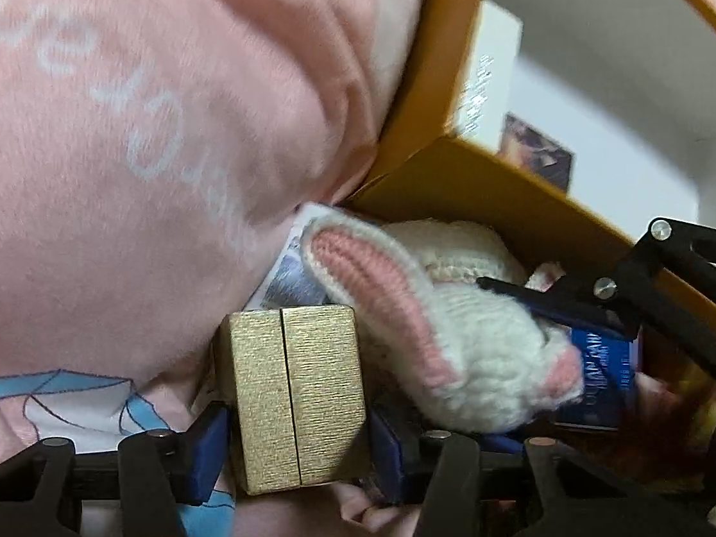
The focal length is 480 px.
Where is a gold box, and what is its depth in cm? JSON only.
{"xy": [290, 364], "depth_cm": 14.1}
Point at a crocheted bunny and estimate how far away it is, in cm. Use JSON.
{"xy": [464, 350], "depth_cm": 13.7}
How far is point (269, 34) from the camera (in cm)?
13.6
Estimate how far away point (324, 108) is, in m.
0.159
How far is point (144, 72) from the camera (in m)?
0.099
